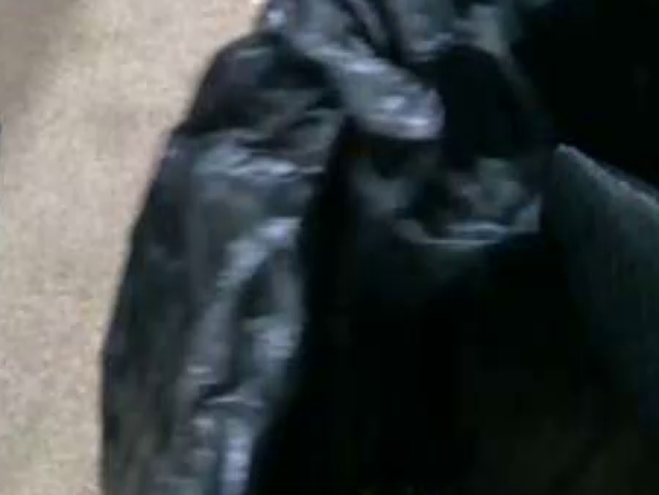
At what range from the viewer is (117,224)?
0.403 meters

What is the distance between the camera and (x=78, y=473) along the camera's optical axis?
349 millimetres

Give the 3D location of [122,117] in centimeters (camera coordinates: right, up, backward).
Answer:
(-13.0, 6.0, -43.2)

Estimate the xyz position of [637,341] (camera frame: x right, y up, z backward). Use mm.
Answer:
(43, -10, -112)

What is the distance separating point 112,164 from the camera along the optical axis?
0.418m

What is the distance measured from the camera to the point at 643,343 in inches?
4.35

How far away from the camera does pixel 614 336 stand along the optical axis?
0.118m

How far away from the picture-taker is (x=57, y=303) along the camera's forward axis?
37.9 cm

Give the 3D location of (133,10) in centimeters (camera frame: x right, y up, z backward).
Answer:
(-13.3, 12.0, -46.4)

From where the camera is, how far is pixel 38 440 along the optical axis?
349mm

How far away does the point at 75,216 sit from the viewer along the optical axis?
401mm

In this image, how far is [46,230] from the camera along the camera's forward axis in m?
0.395
